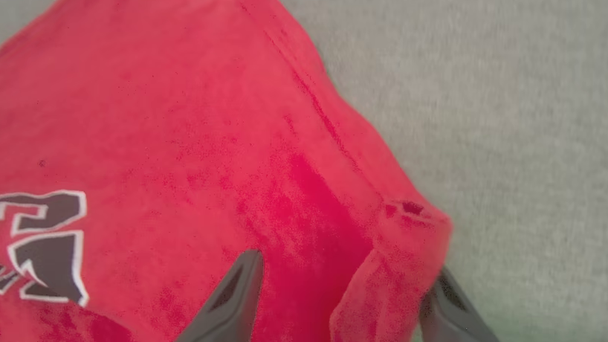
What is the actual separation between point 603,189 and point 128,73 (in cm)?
23.9

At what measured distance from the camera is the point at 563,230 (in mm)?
135

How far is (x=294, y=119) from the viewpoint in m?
0.17

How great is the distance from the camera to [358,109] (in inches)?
7.02

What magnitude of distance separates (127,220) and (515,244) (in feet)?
0.55

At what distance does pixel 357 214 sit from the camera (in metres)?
0.14

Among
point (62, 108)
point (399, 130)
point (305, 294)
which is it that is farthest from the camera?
point (62, 108)

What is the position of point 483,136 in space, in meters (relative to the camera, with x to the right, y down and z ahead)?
(0.079, -0.015, 0.158)

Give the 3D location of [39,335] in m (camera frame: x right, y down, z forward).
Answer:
(-0.118, 0.073, 0.163)

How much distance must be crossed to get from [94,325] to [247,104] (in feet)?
0.40

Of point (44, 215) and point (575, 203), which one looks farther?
point (44, 215)

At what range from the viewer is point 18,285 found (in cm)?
17.4

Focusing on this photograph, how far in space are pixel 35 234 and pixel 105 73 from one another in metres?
0.10

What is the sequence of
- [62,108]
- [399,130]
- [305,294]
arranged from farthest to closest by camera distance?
[62,108]
[399,130]
[305,294]

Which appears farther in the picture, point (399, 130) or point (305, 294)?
point (399, 130)

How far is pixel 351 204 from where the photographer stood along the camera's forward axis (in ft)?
0.48

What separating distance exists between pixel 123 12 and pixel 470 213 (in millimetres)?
231

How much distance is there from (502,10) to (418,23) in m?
0.04

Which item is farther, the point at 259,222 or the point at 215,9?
the point at 215,9

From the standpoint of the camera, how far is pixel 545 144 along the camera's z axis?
0.15 meters

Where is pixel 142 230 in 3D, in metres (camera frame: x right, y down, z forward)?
(-0.072, 0.027, 0.166)

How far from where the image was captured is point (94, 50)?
9.05 inches

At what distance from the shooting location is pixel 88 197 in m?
0.18
